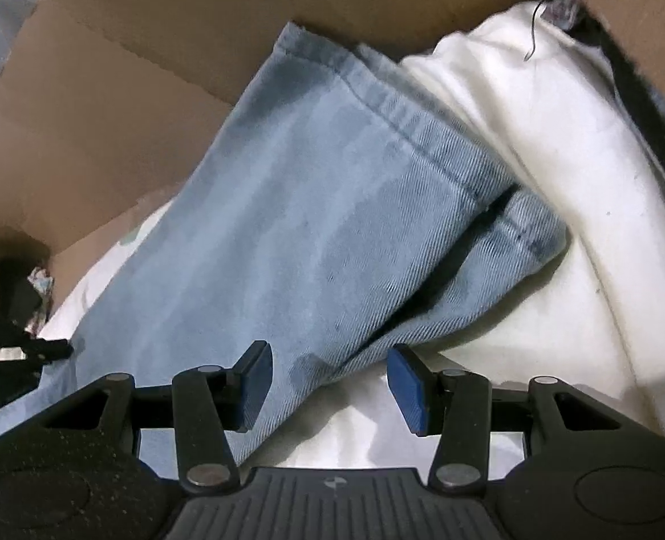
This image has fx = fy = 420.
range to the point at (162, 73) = 26 centimeters
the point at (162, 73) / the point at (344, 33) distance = 13 centimeters
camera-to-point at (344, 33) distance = 23 centimeters
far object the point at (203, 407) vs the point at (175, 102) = The point at (175, 102)
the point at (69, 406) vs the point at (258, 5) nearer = The point at (69, 406)
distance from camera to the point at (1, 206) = 47 centimeters
